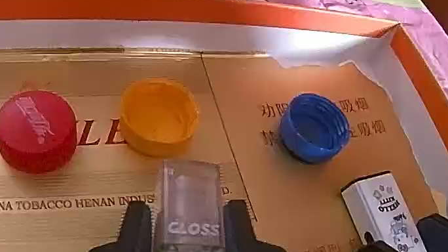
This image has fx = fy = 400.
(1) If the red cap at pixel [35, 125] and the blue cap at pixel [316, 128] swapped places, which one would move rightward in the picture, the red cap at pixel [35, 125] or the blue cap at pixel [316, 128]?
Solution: the red cap
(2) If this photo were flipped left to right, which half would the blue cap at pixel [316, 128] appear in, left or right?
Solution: left
